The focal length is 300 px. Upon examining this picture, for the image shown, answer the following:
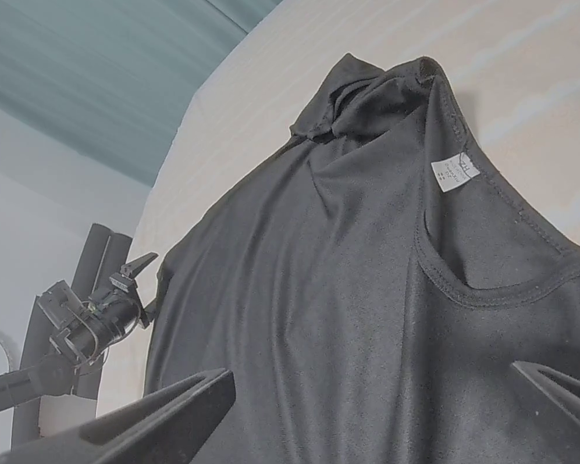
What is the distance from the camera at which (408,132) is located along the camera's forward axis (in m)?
0.205

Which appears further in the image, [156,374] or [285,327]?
[156,374]

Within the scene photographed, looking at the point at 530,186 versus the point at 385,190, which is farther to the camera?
the point at 385,190

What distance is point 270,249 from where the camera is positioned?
0.306 meters

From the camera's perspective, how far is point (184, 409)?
0.073 m

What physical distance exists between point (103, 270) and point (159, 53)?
1.514 metres

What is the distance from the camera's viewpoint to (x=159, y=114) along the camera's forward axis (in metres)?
1.896

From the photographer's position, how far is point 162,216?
776 millimetres

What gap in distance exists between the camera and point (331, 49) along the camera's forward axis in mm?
409

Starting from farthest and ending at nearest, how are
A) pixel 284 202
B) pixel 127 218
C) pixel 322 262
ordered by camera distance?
pixel 127 218 > pixel 284 202 > pixel 322 262

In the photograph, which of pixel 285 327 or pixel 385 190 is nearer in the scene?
pixel 385 190

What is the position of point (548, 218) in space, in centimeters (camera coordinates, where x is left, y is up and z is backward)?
(-13.4, 0.6, -12.1)

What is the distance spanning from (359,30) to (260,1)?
1.229m

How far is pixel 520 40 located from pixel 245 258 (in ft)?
1.092

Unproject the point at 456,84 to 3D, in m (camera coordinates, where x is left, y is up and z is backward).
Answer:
(-0.129, 0.120, -0.200)

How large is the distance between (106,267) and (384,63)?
239.6 cm

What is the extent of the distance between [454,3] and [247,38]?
1081 mm

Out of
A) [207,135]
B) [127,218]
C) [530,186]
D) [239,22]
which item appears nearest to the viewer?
[530,186]

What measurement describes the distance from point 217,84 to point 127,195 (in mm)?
1792

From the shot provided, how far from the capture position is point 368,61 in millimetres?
314

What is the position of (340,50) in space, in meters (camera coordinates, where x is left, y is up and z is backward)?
(-0.061, 0.257, -0.383)

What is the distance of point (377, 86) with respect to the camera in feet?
0.660

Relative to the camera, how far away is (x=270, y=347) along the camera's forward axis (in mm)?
253
